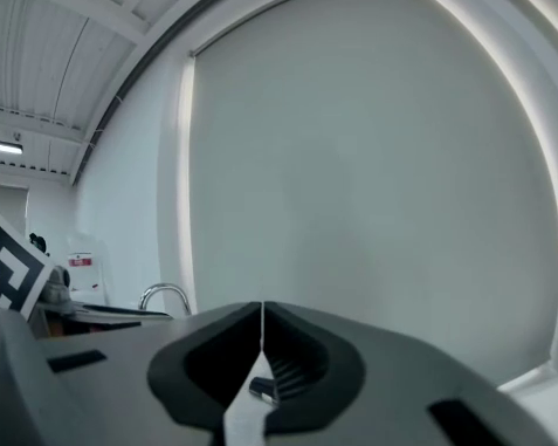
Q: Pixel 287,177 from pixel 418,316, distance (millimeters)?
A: 591 millimeters
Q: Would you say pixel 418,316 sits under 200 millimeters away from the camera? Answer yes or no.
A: no
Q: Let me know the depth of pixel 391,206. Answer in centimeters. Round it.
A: 46 centimeters
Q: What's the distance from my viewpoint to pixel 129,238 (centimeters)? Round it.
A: 76 centimeters
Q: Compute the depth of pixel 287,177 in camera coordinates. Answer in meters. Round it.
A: 0.58 meters
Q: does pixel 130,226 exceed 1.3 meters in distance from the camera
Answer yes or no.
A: no
